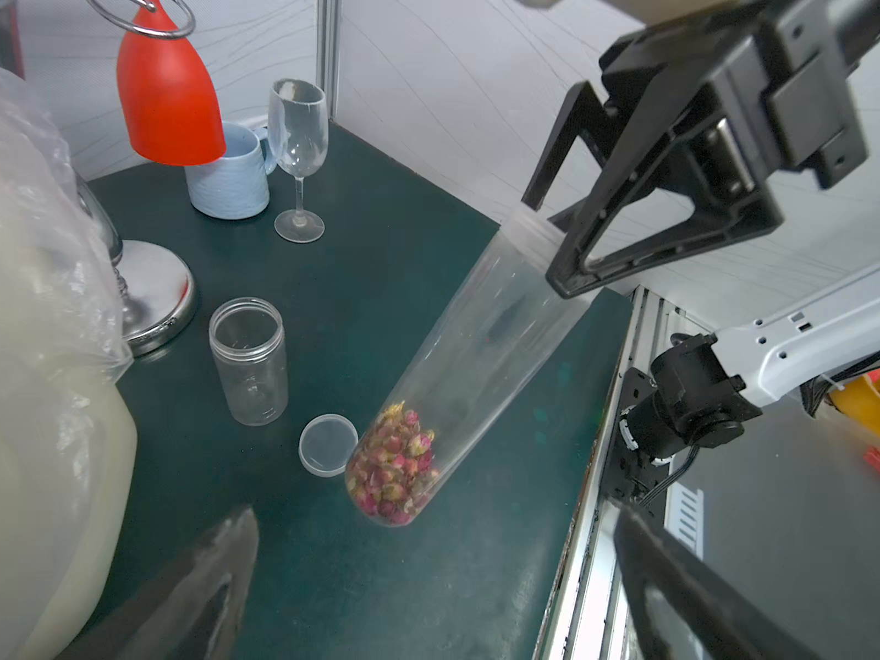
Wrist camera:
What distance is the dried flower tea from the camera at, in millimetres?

213

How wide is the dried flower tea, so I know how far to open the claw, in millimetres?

48

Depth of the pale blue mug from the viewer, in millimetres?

474

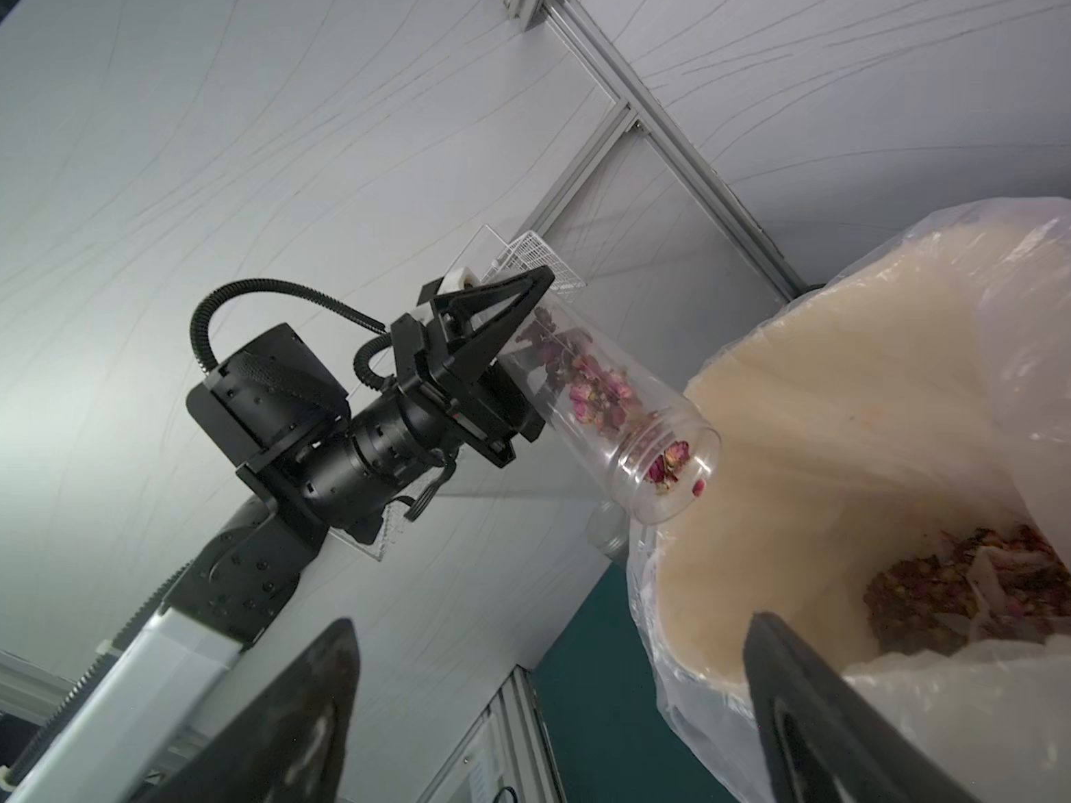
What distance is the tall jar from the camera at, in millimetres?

236

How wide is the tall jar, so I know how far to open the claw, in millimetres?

56

